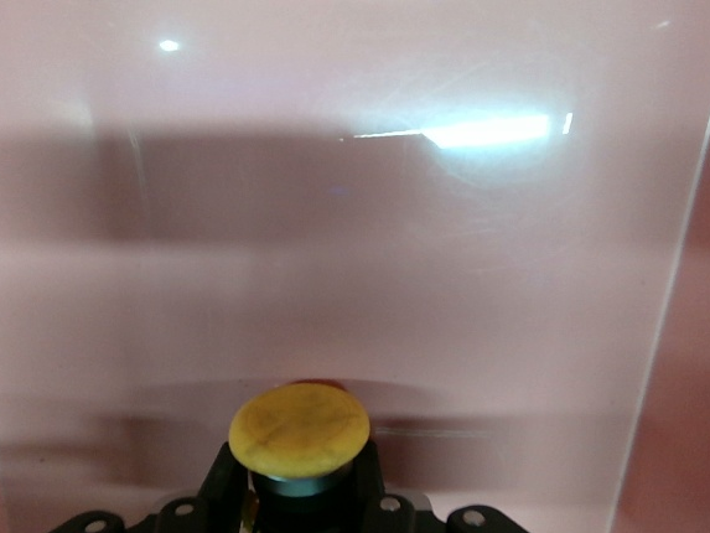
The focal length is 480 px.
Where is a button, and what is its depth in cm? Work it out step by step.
Position in the image: (300, 429)
Opposite edges: (229, 430), (369, 430)
Apparent size = 369 - 229 = 140 px
Actual size ≈ 3.9 cm
Distance from the camera = focal length * actual size / apparent size = 480 * 3.9 / 140 = 13.4 cm
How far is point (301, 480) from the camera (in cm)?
12.6
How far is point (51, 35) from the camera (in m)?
0.129
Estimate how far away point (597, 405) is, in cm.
14.6
